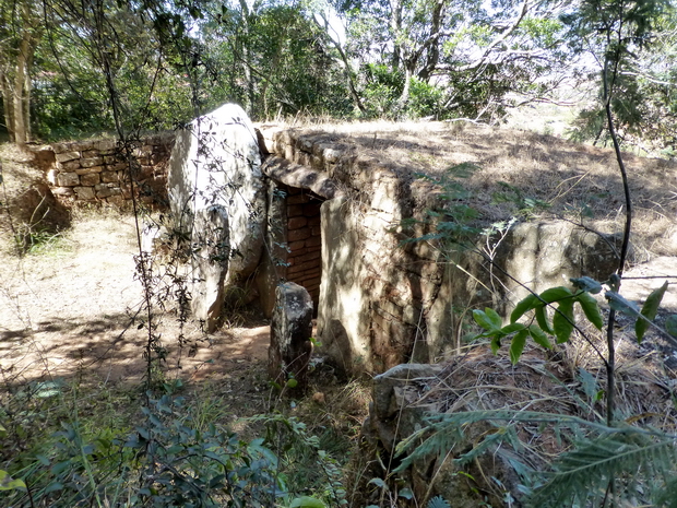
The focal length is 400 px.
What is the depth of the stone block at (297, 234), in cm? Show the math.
Edges: (287, 235), (311, 232)
Physical size ~ 30.2 cm
Size in pixels = sqrt((311 - 287)**2 + (235 - 232)**2) = 24 px
Depth = focal length * physical size / size in pixels = 400 * 30.2 / 24 = 503.3 cm
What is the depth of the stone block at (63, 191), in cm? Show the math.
Edges: (51, 191), (73, 191)
Physical size ~ 36.0 cm
Size in pixels = 73 - 51 = 22 px
Depth = focal length * physical size / size in pixels = 400 * 36.0 / 22 = 654.5 cm
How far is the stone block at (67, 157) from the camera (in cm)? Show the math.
Edges: (55, 158), (80, 155)
Physical size ~ 39.9 cm
Size in pixels = sqrt((80 - 55)**2 + (158 - 155)**2) = 25 px
Depth = focal length * physical size / size in pixels = 400 * 39.9 / 25 = 638.4 cm
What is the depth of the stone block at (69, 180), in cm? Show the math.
Edges: (57, 179), (79, 179)
Physical size ~ 35.4 cm
Size in pixels = 79 - 57 = 22 px
Depth = focal length * physical size / size in pixels = 400 * 35.4 / 22 = 643.6 cm
